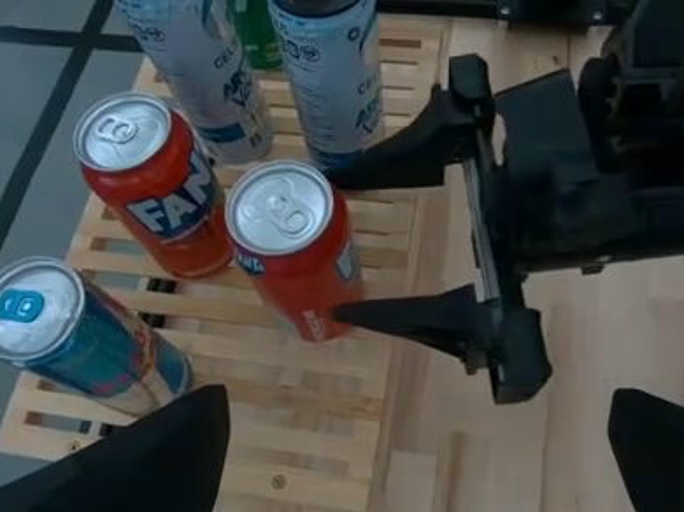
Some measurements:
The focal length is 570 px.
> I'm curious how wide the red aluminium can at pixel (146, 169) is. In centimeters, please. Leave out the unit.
6.0
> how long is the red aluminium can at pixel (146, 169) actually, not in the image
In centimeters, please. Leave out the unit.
12.0
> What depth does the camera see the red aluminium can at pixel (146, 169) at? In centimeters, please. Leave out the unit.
29.9
